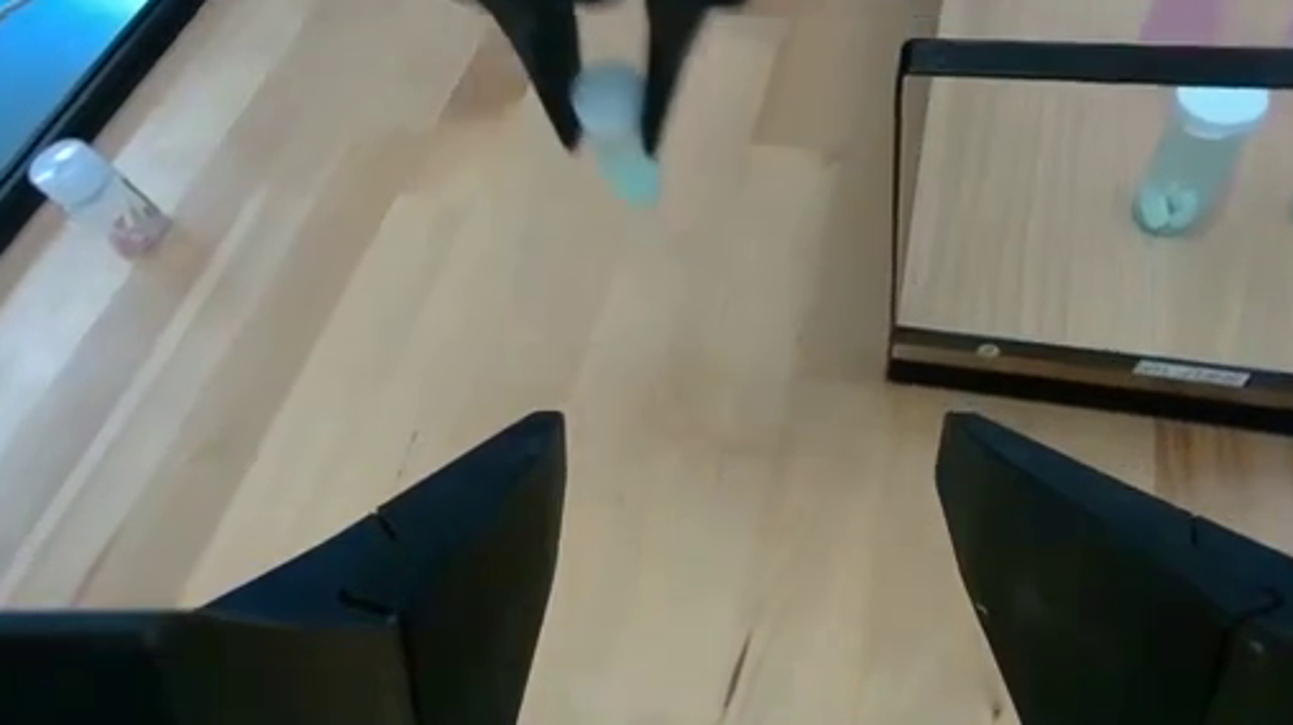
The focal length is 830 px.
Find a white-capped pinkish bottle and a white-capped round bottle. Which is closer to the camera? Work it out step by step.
White-capped pinkish bottle: pixel (80, 179), depth ~ 43.2 cm
White-capped round bottle: pixel (1215, 121), depth ~ 26.1 cm
Depths: 26.1 < 43.2
Closer: white-capped round bottle
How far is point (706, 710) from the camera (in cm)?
29.4
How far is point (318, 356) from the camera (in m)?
0.410
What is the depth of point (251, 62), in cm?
55.7
